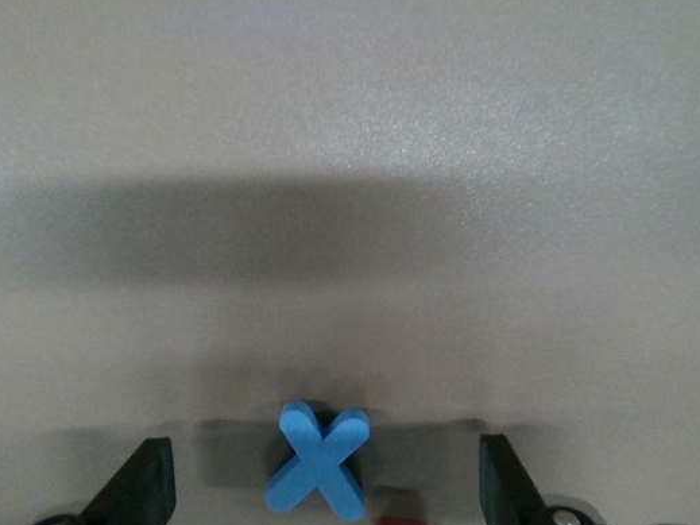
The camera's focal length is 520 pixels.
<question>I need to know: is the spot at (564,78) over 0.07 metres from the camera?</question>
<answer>Yes.</answer>
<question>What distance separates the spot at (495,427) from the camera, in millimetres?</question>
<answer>155 millimetres.</answer>
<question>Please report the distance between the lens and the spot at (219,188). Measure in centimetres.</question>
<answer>14.7 centimetres.</answer>
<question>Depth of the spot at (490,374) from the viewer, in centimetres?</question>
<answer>15.2 centimetres.</answer>
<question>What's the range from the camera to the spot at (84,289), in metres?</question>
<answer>0.152 metres.</answer>
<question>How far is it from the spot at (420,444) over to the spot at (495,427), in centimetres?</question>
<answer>2.3 centimetres.</answer>
